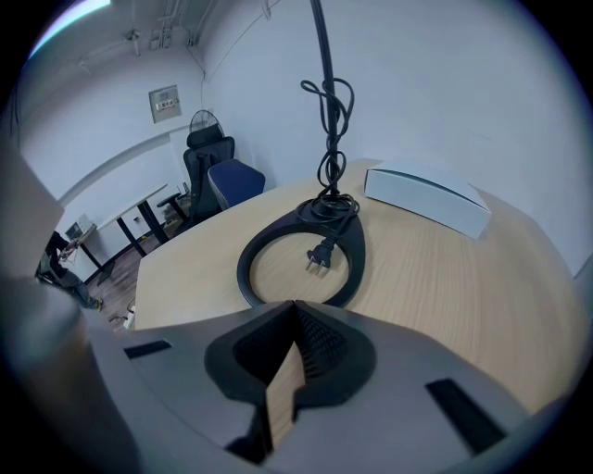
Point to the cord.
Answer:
[331,110]

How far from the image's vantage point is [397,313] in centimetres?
10.4

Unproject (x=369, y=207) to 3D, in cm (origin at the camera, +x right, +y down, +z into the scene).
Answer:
(13.8, -5.2, 25.1)

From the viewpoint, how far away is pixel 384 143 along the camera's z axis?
587 millimetres

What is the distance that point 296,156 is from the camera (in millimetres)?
1065

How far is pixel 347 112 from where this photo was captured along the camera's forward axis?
5.10 inches

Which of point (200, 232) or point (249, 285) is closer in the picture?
point (249, 285)

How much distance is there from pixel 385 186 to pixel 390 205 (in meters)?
0.040

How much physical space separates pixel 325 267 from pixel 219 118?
2.570 meters

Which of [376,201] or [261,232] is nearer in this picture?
[261,232]

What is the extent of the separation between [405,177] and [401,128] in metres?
0.596

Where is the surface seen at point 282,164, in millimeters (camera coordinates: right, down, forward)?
(-147, -665, 1229)

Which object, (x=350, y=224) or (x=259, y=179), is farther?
(x=259, y=179)

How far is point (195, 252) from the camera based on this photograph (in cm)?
20.7

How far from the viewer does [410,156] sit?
1.761ft

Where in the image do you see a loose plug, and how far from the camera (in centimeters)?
(319, 257), 14.7 centimeters

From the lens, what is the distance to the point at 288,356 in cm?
10.0

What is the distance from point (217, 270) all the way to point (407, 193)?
0.338 metres

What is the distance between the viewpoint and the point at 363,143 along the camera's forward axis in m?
0.668
